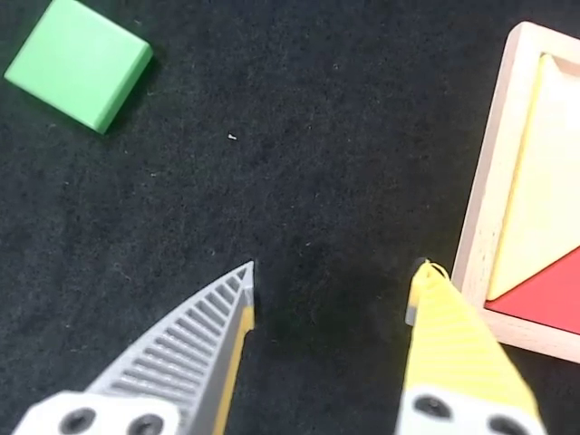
> In this picture, how far from the camera is the green square at pixel (81,62) (inches)?
5.6 inches
> Please give distance of the green square at pixel (81,62) from point (499,383). I need it in inches.
6.0 inches
> Camera-to-point (345,56) range (inches)?
6.3 inches
> Need the farther of point (499,383) and point (304,180) from the camera.
point (304,180)
> Camera distance of point (285,221) (inches)?
6.0 inches
